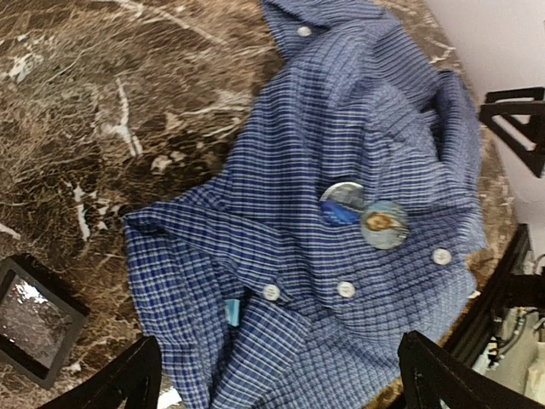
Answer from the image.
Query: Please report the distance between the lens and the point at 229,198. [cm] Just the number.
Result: 21.5
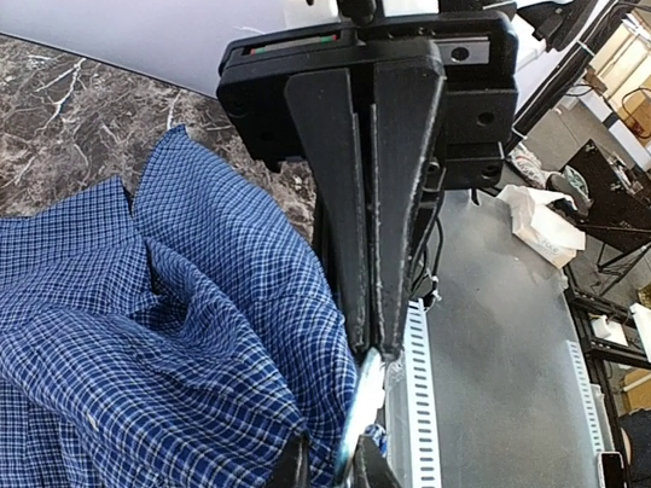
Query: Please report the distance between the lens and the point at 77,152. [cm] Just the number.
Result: 42.9
